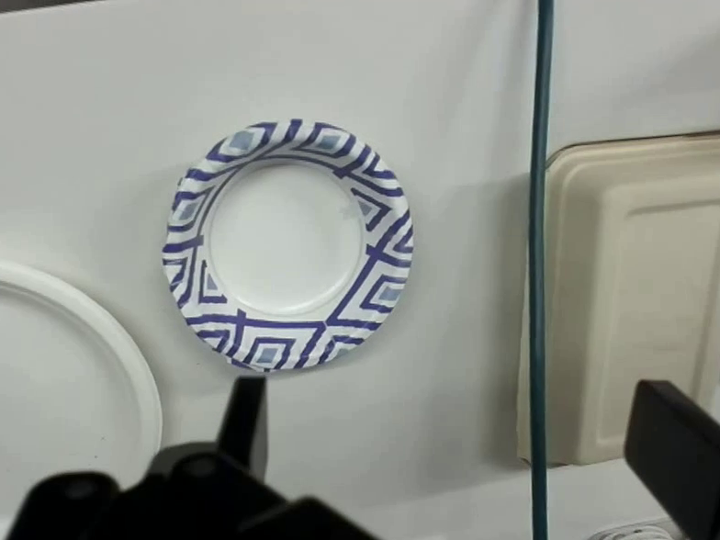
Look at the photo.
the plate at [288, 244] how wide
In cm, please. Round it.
15 cm.
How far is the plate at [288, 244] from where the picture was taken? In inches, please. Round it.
17 in.
